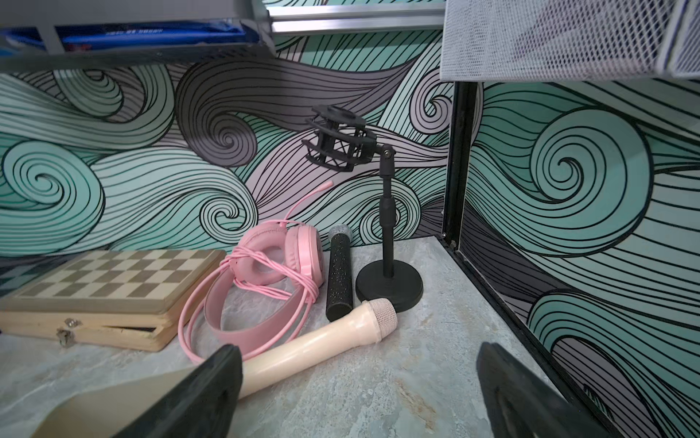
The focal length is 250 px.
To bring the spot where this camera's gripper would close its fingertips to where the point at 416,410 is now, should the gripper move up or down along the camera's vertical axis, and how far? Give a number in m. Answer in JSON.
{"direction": "down", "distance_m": 0.129}

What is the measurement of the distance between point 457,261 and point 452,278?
0.05 m

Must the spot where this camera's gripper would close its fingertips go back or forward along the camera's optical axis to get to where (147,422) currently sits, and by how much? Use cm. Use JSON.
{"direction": "back", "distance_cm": 3.2}

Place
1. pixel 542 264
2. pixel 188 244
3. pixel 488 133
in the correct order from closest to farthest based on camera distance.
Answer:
pixel 542 264 → pixel 488 133 → pixel 188 244

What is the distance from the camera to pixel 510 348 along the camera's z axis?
297 millimetres

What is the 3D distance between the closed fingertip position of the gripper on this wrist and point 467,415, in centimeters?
22.0

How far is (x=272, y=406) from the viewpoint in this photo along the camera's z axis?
0.26m

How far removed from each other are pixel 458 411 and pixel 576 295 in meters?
0.18

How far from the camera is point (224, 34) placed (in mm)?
262

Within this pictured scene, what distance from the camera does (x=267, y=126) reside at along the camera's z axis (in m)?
0.46

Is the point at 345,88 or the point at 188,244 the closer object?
the point at 345,88

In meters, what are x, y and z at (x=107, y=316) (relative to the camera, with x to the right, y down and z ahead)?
(-0.328, 0.123, 0.323)

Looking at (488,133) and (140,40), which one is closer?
(140,40)

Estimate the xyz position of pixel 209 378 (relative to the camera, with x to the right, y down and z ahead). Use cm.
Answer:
(-4.8, 5.0, 8.1)

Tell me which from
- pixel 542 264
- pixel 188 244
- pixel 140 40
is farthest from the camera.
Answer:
pixel 188 244

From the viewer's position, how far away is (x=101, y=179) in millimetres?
448

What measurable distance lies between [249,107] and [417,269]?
40.7 centimetres

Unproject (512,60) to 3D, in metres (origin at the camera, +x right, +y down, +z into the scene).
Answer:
(0.142, -0.132, 0.223)

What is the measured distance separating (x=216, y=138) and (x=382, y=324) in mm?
419

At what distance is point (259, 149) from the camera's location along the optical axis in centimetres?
47.5

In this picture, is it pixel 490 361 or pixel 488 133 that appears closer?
pixel 490 361

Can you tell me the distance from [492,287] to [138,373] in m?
0.50

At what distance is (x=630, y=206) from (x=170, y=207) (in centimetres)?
66.8

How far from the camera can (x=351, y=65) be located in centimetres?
43.8

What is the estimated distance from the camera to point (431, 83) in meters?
0.46

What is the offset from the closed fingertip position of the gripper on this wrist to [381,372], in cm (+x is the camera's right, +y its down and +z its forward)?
(2.9, 11.5, 18.4)

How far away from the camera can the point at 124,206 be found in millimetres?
470
